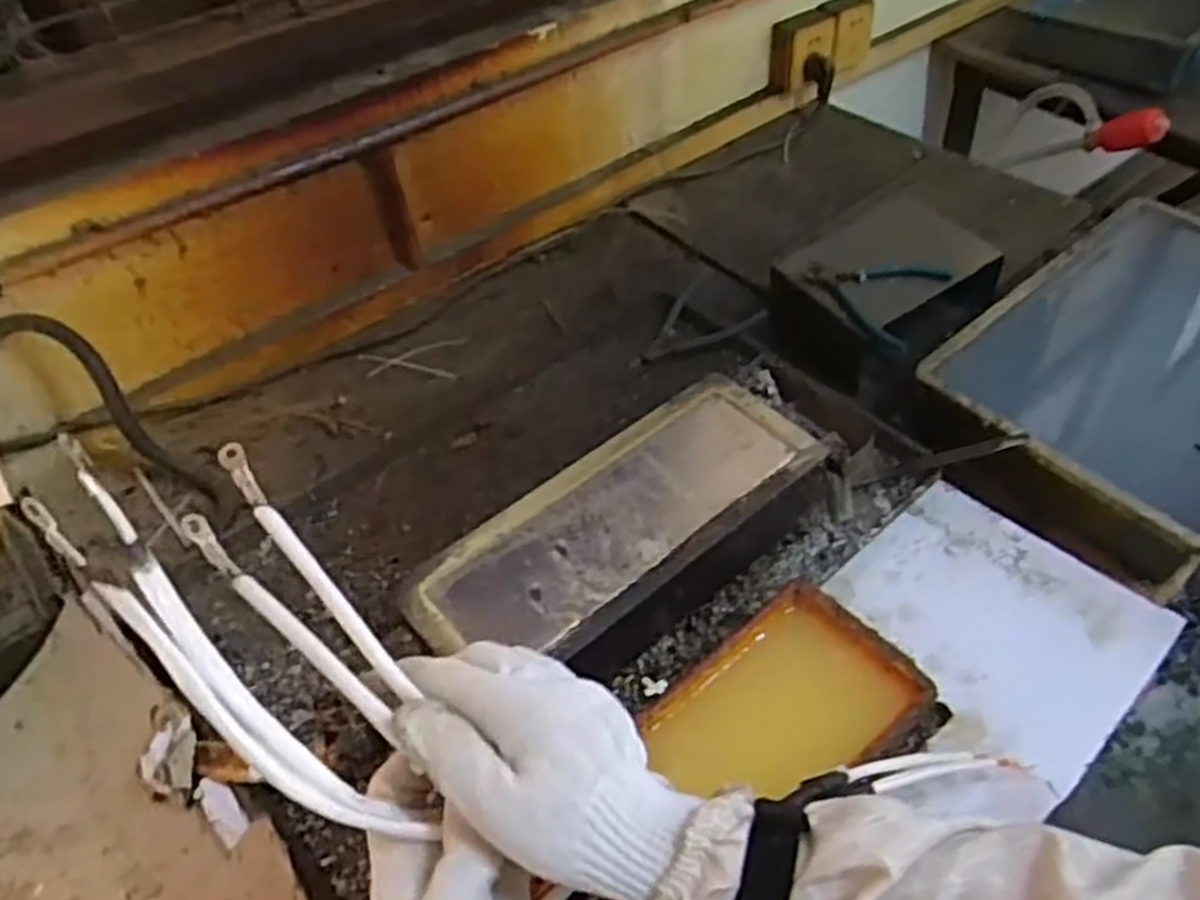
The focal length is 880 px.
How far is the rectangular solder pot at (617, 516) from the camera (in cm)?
73.5
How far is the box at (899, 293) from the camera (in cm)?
97.9
